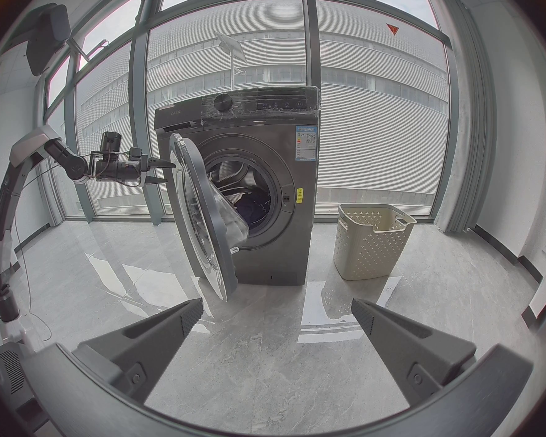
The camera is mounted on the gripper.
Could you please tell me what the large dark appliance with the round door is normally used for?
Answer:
Washing clothes.
How far back from the lens is the surface at (309, 289)?
Answer:
Its depth is about 75.1 centimetres.
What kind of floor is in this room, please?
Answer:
The floor is shiny and pale grey, with a marble-like pattern.
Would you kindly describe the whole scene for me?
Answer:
A dark grey front-loading washing machine stands with its door open in front of tall windows, with a beige basket on the floor to its right. A robot arm reaches in from the left towards the door, and the dark jaws of a gripper are visible at the bottom. Outside the windows is a large building with a ridged pale facade.
